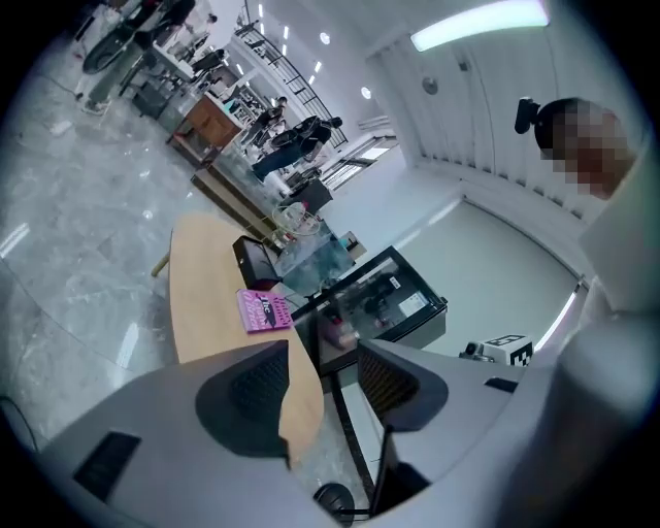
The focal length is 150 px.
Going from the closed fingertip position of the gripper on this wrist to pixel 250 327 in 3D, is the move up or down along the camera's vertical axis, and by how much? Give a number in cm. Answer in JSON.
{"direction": "down", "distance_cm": 16.8}

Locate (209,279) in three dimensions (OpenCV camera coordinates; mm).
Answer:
(-413, 63, 467)

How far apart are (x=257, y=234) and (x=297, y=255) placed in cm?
62.1

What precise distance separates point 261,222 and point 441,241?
2375 millimetres

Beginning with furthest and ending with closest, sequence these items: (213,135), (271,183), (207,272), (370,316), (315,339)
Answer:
(271,183) → (213,135) → (315,339) → (370,316) → (207,272)

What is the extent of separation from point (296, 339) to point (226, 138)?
2.34m

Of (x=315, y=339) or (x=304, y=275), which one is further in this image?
(x=304, y=275)

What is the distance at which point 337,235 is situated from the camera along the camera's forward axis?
8.384 feet

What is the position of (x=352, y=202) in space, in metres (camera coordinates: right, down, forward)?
(0.474, -1.167, 2.917)

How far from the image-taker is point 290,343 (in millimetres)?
609

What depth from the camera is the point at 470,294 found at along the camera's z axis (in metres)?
1.14

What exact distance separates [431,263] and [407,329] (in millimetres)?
1338

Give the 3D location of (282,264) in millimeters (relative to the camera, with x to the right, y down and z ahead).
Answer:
(-575, 31, 1904)

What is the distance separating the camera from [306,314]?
33.91 inches

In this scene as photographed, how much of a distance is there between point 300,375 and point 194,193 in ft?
6.21

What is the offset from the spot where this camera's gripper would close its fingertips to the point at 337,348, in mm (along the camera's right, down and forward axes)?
(41, 374, 603)

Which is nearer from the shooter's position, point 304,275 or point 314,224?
point 304,275

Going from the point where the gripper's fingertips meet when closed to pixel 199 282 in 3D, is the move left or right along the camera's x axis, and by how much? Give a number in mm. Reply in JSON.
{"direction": "left", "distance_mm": 428}

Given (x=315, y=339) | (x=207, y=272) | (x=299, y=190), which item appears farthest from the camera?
(x=299, y=190)

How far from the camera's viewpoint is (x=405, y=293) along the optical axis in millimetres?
609

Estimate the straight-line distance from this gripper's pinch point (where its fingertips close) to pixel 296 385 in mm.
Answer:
560

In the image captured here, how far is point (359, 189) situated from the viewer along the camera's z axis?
3.09m

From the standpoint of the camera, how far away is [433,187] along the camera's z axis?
188.0 centimetres

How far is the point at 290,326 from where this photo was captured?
2.206 ft

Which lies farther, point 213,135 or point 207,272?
point 213,135

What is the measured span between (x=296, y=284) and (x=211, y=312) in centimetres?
143.6

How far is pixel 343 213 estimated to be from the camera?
112.13 inches
